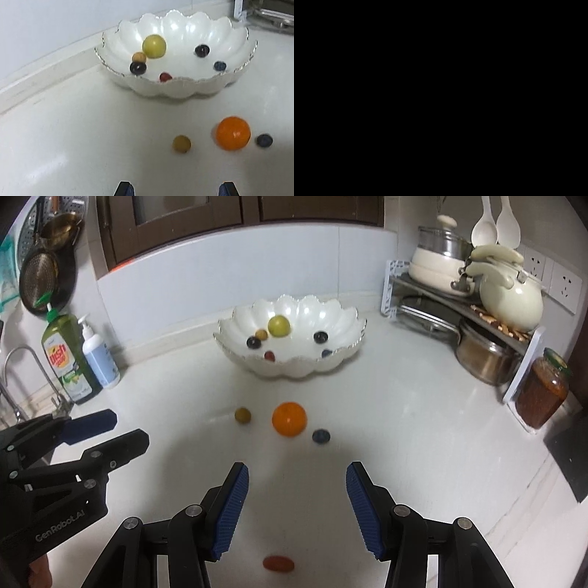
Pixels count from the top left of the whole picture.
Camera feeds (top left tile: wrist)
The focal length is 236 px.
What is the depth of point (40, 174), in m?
0.287
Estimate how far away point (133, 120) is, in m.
0.354
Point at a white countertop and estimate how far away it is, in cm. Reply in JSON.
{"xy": [34, 166], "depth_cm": 29.5}
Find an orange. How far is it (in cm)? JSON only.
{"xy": [233, 133], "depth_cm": 28.8}
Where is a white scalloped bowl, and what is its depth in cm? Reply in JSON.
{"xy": [175, 88], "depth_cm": 31.9}
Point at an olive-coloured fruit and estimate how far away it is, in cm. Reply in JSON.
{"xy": [181, 143], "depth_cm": 29.8}
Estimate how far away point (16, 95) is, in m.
0.389
